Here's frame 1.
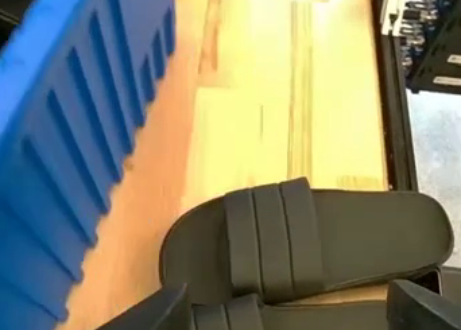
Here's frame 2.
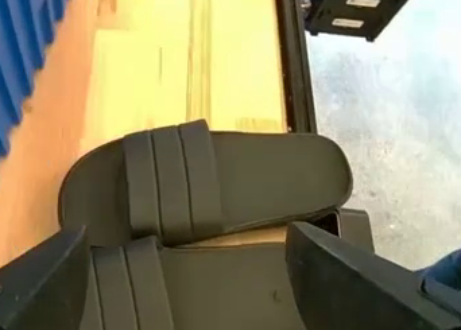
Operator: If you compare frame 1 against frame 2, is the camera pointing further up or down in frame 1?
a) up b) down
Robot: a) up
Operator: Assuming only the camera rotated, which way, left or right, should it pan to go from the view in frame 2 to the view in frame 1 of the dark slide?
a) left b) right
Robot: a) left
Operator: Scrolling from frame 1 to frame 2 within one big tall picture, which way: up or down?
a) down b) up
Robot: a) down
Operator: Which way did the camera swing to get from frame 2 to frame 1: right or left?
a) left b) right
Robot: a) left
